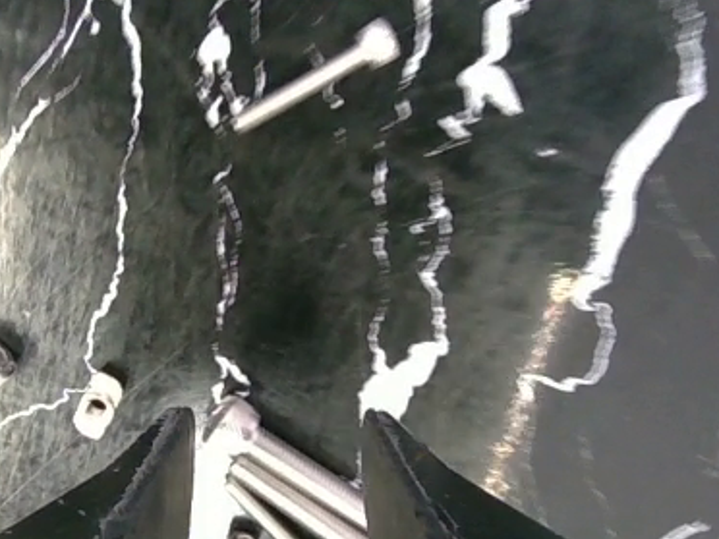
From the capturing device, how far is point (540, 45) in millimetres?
163

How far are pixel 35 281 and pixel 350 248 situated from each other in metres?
0.070

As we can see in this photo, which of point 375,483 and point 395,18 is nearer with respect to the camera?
point 375,483

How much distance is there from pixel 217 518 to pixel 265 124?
94 mm

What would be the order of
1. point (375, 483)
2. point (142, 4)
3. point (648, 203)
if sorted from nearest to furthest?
point (375, 483) → point (142, 4) → point (648, 203)

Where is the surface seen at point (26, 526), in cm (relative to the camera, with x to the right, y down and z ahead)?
(-3.9, 3.0, 8.4)

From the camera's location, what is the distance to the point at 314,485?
0.572 ft

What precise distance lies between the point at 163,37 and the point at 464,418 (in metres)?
0.107

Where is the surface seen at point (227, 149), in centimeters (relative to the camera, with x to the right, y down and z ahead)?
(-2.8, -2.5, 16.0)

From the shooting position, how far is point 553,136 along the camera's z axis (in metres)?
0.167

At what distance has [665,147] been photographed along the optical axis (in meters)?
0.170

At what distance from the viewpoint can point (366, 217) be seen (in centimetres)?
16.6

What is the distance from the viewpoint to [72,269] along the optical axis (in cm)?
16.2

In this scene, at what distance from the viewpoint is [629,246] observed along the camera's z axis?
0.174 m

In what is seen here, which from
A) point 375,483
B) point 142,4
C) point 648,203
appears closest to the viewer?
point 375,483

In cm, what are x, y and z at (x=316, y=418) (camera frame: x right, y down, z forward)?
(-1.0, 3.5, 17.5)

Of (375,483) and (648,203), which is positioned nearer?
(375,483)

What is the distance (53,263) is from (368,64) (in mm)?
80

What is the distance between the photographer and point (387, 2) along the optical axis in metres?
0.157

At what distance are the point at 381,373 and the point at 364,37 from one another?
0.239 feet

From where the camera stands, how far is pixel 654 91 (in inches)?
6.58

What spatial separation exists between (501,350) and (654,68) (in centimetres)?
6.7

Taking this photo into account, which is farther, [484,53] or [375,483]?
[484,53]
